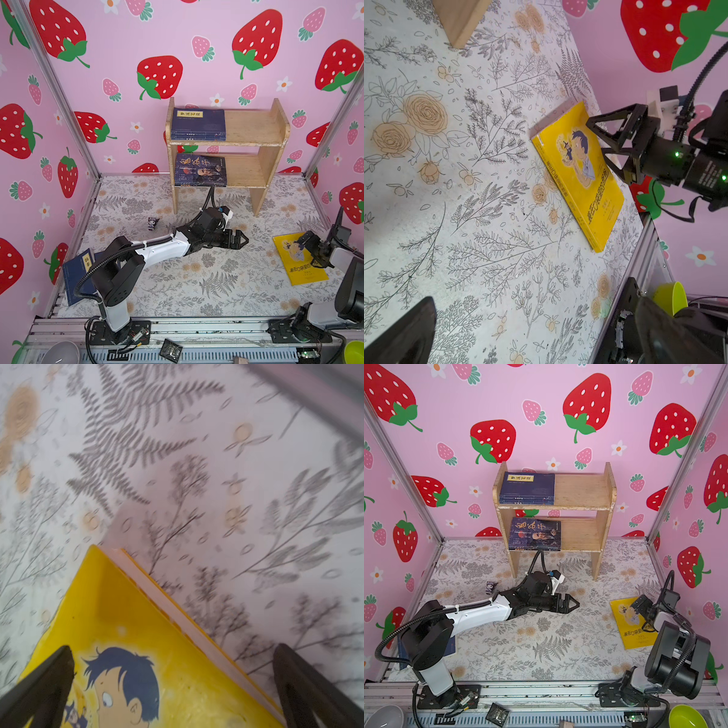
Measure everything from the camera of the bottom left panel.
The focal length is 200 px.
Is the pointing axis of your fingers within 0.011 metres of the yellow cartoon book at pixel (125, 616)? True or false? False
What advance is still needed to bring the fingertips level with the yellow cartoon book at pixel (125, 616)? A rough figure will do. It's 0.02 metres.
